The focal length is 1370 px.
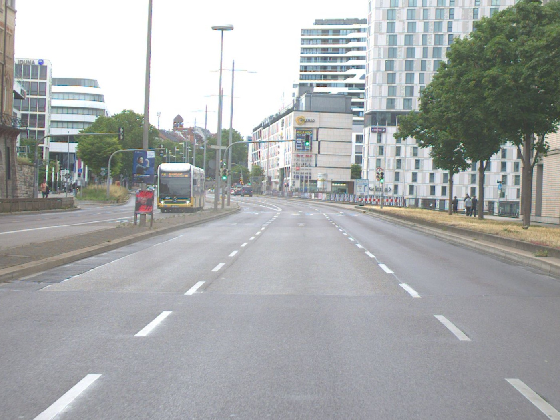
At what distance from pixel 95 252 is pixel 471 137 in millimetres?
47780

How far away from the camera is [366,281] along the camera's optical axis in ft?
78.4

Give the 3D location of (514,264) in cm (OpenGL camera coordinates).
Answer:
(510, -118, -2967)

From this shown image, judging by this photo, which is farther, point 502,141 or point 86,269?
point 502,141

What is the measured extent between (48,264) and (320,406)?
53.0ft

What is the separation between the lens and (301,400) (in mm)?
10137

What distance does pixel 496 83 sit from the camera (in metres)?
57.6

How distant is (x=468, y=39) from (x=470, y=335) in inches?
1772

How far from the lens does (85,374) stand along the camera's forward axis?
11404mm

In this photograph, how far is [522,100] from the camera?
5584 cm

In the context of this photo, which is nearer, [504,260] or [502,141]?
[504,260]

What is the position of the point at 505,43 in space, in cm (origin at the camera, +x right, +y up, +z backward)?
(913, 668, -5529)

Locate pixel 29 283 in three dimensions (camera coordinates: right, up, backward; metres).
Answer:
(-3.99, -1.16, -21.96)

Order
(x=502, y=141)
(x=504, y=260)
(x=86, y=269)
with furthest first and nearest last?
(x=502, y=141) → (x=504, y=260) → (x=86, y=269)

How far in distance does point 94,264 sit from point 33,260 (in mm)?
1703

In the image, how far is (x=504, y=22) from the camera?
2225 inches

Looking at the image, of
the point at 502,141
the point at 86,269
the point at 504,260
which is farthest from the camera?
the point at 502,141

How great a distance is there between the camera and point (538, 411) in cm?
967

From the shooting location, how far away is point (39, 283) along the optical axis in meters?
22.0

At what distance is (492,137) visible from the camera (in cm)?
7212

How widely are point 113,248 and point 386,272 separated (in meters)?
9.03

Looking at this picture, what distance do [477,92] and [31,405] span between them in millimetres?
50136
